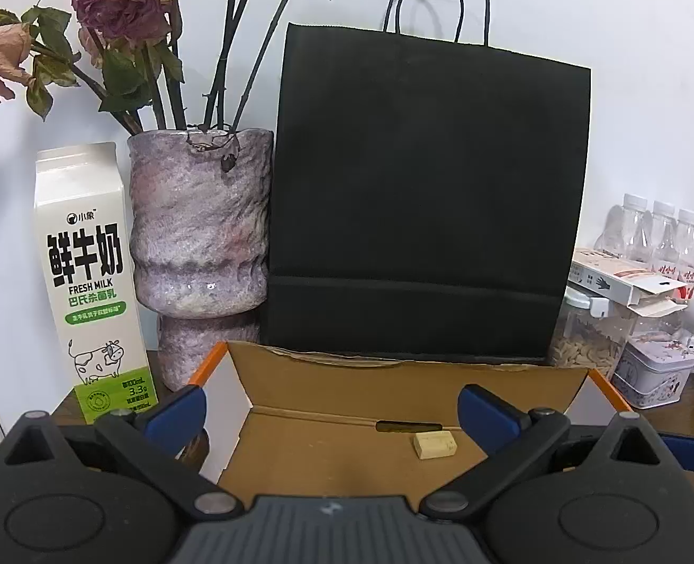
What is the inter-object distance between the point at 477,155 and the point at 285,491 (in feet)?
0.932

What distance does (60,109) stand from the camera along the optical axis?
341mm

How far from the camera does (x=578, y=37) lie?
33.9cm

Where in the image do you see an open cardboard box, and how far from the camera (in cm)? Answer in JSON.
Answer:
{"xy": [388, 377], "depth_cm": 31.1}

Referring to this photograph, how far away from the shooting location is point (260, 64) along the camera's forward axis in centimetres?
33.3

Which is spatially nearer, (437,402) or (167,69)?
(167,69)

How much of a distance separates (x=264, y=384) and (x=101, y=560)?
289mm

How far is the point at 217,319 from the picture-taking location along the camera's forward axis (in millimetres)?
314

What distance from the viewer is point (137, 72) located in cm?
23.6

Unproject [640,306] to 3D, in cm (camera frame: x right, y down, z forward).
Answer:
(26.6, 2.0, 28.5)

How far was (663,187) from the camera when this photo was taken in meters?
0.399

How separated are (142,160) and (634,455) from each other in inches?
12.57

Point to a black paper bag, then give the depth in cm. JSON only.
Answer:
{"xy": [425, 191], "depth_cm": 28.9}

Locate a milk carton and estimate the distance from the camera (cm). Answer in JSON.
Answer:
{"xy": [86, 281], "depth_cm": 24.7}

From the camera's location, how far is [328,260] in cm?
30.3

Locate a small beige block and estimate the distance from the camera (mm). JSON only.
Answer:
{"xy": [435, 445], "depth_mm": 290}

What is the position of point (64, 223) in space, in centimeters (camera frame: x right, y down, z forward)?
(-19.9, -4.3, 22.6)

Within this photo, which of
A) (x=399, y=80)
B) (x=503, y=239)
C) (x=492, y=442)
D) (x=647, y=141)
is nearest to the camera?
(x=492, y=442)

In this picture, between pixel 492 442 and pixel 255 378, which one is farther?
pixel 255 378

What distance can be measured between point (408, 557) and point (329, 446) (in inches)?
10.63

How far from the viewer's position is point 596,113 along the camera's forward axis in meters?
0.370
